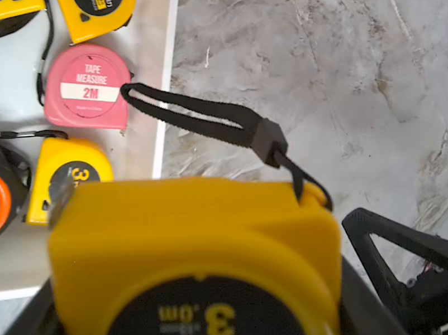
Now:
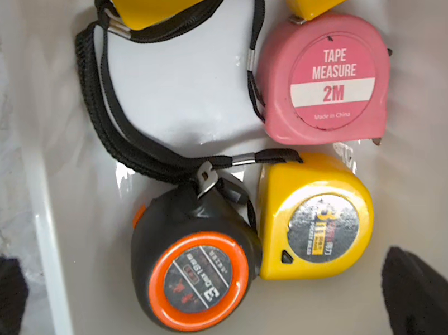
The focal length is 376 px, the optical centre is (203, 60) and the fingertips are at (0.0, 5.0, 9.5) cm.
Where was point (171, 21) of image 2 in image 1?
out of view
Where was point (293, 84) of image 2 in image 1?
[62, 83]
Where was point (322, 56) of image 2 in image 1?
[83, 68]
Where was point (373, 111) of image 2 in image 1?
[117, 110]
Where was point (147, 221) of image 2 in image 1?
out of view
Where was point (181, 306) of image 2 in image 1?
out of view
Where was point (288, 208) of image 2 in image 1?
[51, 169]
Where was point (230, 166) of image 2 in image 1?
[15, 138]
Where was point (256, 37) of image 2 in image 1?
[46, 52]
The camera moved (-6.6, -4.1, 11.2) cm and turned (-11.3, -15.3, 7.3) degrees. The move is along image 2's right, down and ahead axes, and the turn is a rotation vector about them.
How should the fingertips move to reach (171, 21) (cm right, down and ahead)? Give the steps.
Match in image 1: out of view, so can't triangulate
Depth: about 16.0 cm
Right of the camera: about -1.4 cm
Down from the camera: about -1.5 cm
Offset = (right, down, depth) - fingertips = (-1.4, -1.5, 16.0) - (0.0, 5.0, 9.5) = (-1.4, -6.5, 6.5) cm
Would the fingertips close on that exact spot? no
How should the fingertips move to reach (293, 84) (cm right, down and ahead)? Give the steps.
Match in image 1: (62, 83)
Lens distortion: small
With the camera's turn undone = (62, 83) rotated by (11.3, 15.3, -7.3) degrees = (167, 20)
Shift in x = 167 - 293 = -126 px
Pixels from centre = 167 - 203 = -36 px
Depth = (focal length * move right - pixels from centre * move ahead) / shift = (376 * (-6.6) - (-36) * 11.2) / (-126) = (-2481.6 - (-403.2)) / (-126) = -2078.4 / (-126) = 16.5 cm
Right of the camera = (x - centre x) * depth / focal length = (293 - 203) * 16.5 / 376 = 3.9 cm
Down from the camera = (y - centre y) * depth / focal length = (84 - 60) * 16.5 / 376 = 1.1 cm
Offset = (right, down, depth) - fingertips = (3.9, 1.1, 16.5) - (0.0, 5.0, 9.5) = (3.9, -3.9, 7.0) cm
Would the fingertips close on that exact spot? no
